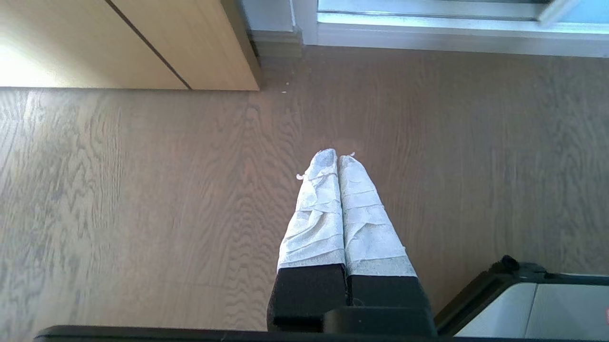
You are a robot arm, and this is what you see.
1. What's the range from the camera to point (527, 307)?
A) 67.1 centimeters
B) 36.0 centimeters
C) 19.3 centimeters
B) 36.0 centimeters
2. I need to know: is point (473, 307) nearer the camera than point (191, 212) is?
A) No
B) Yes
B) Yes
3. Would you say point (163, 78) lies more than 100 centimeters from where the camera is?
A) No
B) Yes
A) No
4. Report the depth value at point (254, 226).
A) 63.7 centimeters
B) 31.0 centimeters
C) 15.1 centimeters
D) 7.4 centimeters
A) 63.7 centimeters
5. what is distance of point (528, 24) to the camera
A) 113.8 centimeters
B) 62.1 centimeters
B) 62.1 centimeters
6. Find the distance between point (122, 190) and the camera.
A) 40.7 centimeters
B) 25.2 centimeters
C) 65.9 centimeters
C) 65.9 centimeters
